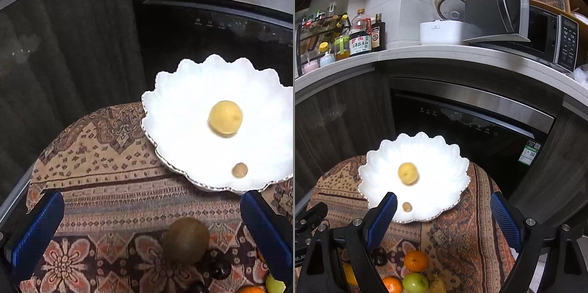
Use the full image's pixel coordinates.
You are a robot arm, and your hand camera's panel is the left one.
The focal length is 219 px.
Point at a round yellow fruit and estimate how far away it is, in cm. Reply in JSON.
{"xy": [225, 117], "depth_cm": 33.6}
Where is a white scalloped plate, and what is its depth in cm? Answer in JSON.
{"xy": [268, 116], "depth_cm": 36.2}
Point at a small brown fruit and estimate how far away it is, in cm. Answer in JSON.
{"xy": [239, 170], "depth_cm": 29.2}
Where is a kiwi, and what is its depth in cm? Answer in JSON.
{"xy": [185, 239], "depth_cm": 23.2}
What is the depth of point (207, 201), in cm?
30.4
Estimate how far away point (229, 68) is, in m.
0.405
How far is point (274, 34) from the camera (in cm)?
37.8
